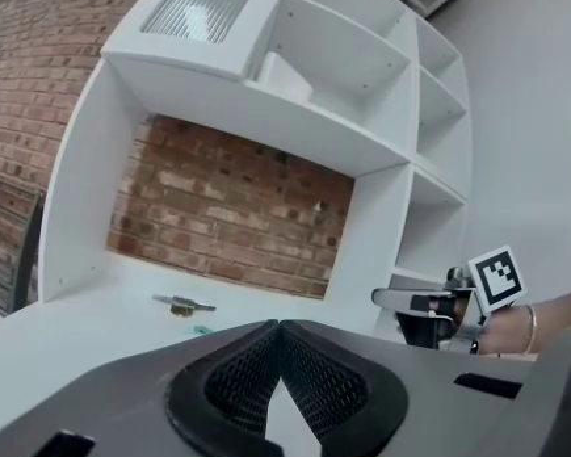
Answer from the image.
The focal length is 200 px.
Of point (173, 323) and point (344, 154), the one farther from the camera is point (344, 154).
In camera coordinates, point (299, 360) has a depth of 8 cm.
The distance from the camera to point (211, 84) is 31 cm.
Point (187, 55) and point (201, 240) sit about 49 cm from each other.
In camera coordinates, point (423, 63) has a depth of 61 cm.
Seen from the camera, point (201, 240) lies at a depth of 59 cm.
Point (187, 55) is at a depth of 26 cm.
